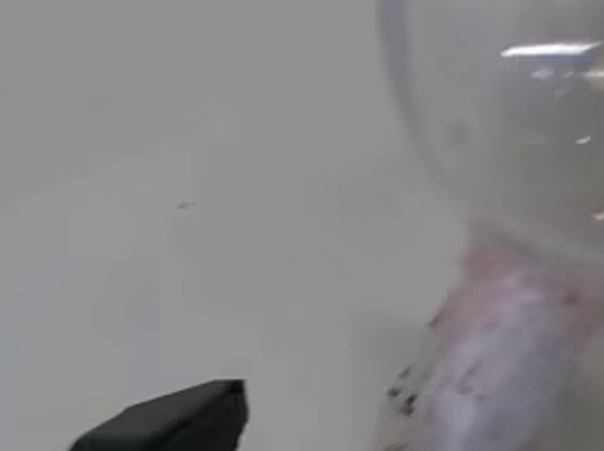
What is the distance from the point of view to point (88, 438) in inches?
3.20

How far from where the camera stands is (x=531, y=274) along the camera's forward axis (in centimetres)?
10.0

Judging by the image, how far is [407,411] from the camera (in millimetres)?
106

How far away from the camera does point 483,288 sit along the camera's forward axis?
0.331ft

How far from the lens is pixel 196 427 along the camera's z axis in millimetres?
87

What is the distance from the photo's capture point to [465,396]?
0.099m

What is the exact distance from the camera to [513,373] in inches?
3.78

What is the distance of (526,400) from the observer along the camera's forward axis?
0.320ft

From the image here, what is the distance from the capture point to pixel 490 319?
0.098 m
